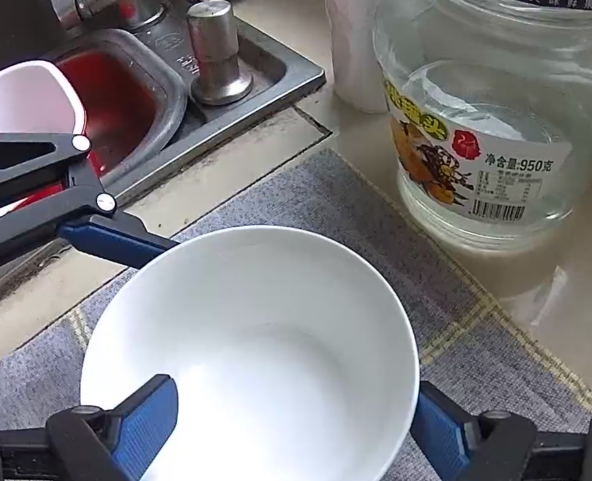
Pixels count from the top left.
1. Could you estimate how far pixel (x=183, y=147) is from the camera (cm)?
Depth: 28.5 centimetres.
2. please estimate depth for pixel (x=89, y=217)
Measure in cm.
Maybe 16.9 centimetres.
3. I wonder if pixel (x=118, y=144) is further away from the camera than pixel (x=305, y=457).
yep
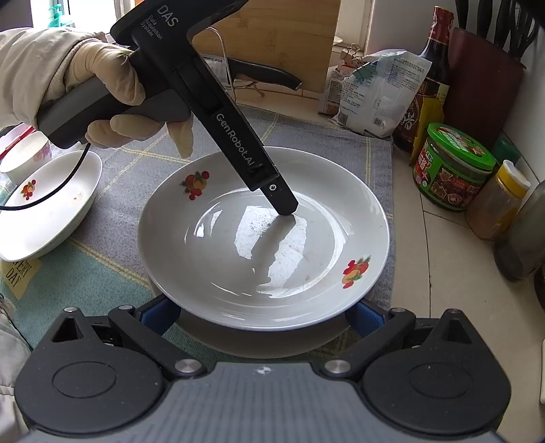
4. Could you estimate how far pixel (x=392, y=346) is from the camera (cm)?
Depth: 6.8 centimetres.
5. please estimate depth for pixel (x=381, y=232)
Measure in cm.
Maybe 14.6 centimetres.
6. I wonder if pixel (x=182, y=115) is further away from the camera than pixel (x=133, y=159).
nope
